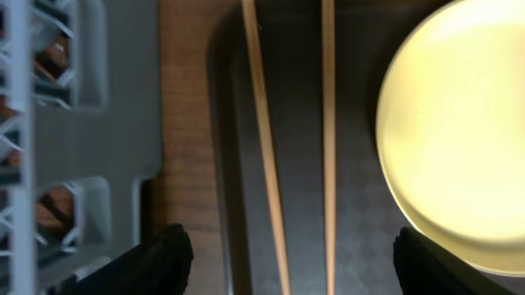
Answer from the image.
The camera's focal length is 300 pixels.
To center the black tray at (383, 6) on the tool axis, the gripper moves 0.067 metres to the right and 0.064 metres up.
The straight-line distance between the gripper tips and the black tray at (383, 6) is 0.186 metres.
